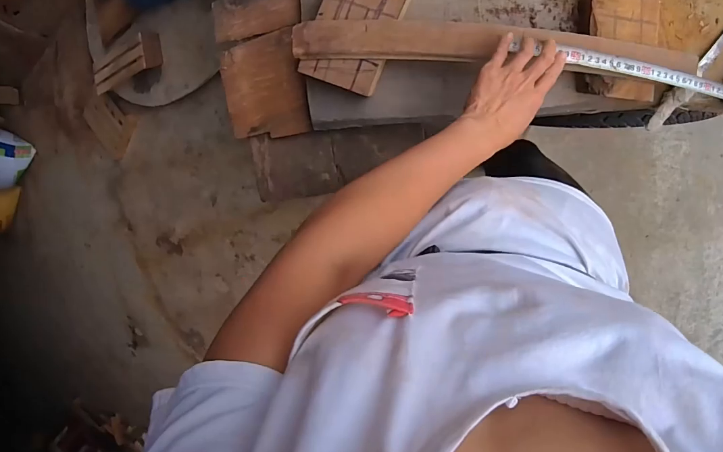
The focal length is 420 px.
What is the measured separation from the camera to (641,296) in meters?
1.18

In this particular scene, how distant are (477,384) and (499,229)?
0.653 ft

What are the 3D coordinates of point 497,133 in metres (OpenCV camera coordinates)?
(0.137, -0.094, 0.400)

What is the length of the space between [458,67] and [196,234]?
136.2cm

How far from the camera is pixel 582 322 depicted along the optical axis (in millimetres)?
169

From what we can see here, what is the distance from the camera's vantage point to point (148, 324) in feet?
6.08

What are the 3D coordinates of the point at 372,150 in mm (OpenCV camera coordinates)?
(16, -116, 636)

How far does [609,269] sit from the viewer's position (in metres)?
0.33

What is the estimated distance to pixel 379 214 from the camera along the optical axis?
317 mm

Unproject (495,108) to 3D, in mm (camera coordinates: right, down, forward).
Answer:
(135, -122, 401)

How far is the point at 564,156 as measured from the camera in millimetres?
1090

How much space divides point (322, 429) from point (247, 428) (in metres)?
0.04

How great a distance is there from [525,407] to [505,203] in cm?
21.5

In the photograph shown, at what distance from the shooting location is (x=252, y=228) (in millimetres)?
1602

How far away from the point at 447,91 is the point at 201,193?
1.19 meters

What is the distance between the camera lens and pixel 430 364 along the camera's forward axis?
0.583ft

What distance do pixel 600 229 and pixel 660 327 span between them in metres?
0.24

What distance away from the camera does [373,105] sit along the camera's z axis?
0.58 m
